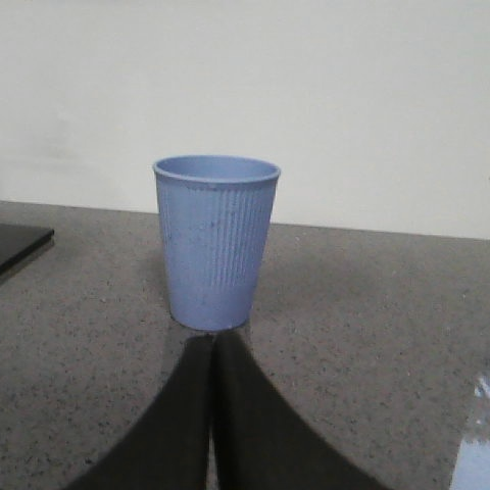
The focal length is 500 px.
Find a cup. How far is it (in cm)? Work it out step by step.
Pixel: (214, 242)
Edges: (162, 244), (264, 244)
Size in the image = 264 - 162 = 102 px
Real size: about 6.6 cm
Depth = focal length * real size / size in the image = 500 * 6.6 / 102 = 32.4 cm
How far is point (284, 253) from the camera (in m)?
0.48
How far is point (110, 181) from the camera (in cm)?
58.8
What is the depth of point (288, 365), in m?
0.30
